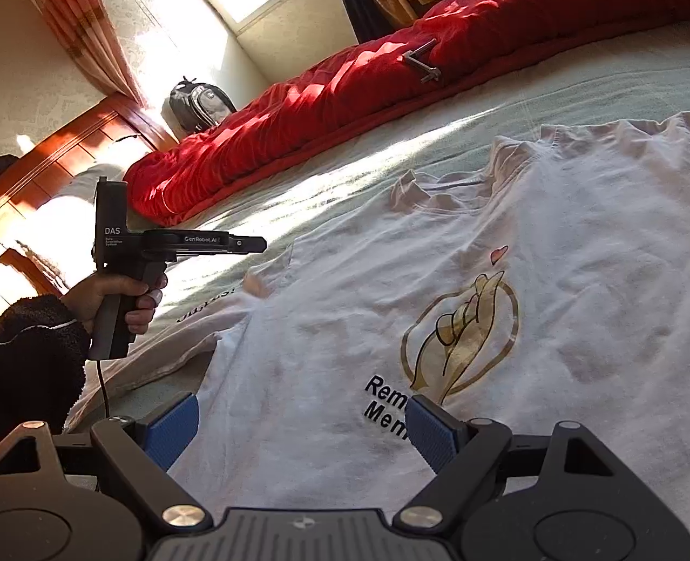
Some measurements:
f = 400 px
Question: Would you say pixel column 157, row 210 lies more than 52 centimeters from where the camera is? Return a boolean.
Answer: True

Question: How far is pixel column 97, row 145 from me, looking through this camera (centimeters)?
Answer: 128.0 centimeters.

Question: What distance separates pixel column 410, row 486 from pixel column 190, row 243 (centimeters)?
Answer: 29.6 centimeters.

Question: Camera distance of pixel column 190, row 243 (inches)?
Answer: 14.4 inches.

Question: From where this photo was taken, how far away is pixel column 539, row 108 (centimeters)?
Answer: 40.5 centimeters.

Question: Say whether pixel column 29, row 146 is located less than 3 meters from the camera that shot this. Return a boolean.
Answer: True

